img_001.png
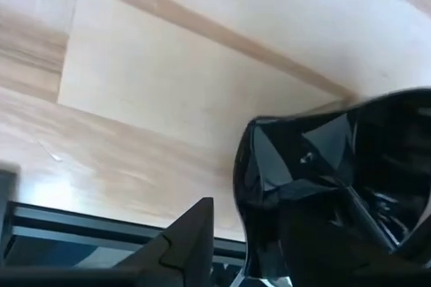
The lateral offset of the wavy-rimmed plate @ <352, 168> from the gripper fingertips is 4 centimetres right.
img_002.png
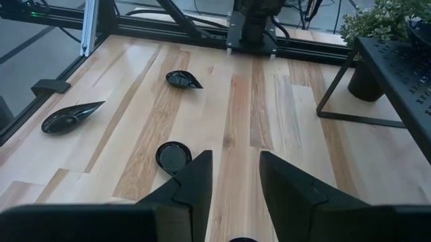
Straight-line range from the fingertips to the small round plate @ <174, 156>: 22 centimetres.
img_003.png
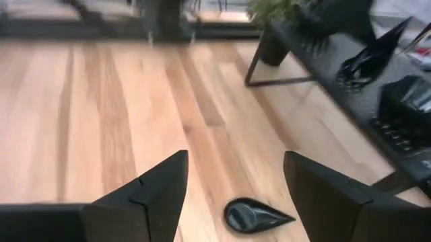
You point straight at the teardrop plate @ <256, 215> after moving 5 centimetres right and 17 centimetres down.
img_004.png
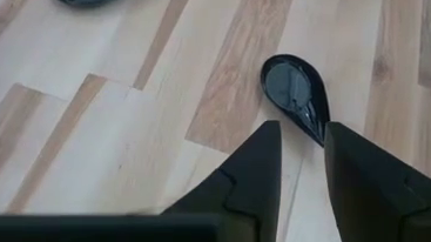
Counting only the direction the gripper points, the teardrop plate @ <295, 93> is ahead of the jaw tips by 18 centimetres.
